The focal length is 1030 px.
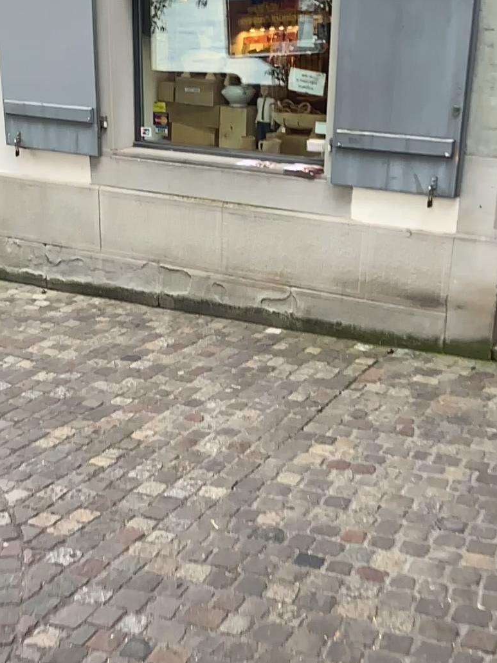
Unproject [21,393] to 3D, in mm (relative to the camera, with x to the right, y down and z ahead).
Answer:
(-1009, 276, 4536)

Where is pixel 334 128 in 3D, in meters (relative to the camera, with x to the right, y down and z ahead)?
(0.42, -0.98, 5.03)

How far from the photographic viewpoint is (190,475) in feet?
12.2

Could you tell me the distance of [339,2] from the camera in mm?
4834

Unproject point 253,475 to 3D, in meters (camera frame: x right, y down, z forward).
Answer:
(0.02, 0.52, 3.71)

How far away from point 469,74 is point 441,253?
0.85 m

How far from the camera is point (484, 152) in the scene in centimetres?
476

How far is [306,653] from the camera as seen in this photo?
267cm

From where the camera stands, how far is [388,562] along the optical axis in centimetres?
312

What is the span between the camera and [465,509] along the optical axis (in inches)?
136

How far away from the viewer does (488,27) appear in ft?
15.1

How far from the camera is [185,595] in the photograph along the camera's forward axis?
9.63 ft

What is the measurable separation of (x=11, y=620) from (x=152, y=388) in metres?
1.84

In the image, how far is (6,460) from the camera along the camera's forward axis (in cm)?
387
